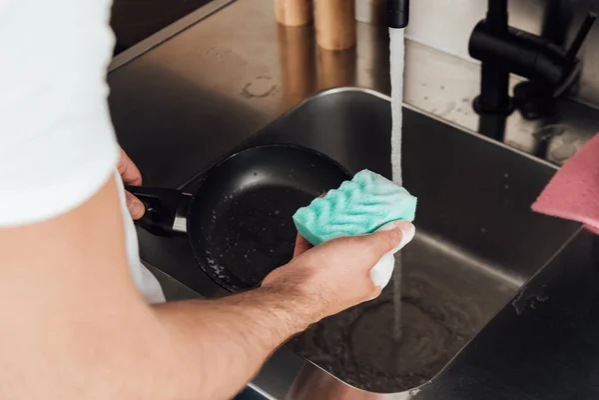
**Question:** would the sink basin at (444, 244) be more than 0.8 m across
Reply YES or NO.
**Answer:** NO

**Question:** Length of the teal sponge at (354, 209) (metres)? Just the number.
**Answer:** 0.13

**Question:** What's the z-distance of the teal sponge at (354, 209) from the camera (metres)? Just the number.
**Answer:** 1.23

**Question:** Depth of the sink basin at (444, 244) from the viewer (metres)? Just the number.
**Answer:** 1.60

